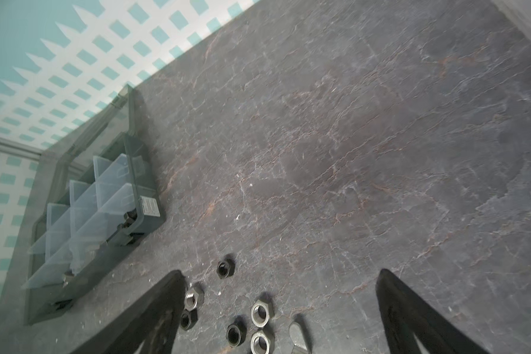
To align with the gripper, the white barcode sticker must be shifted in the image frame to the right.
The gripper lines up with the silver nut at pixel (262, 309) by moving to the left.
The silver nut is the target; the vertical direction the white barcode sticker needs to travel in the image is down.
